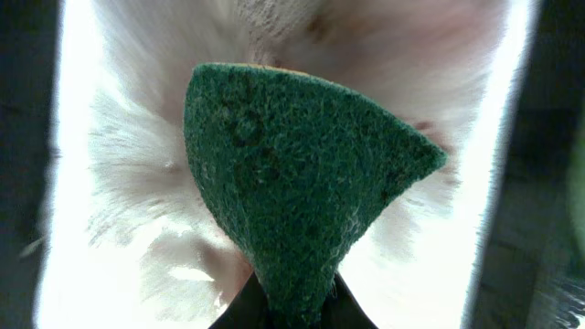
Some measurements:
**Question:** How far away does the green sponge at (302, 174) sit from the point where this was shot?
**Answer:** 67 millimetres

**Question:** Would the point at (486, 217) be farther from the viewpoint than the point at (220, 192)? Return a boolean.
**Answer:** true

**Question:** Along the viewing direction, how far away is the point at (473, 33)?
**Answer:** 121 millimetres

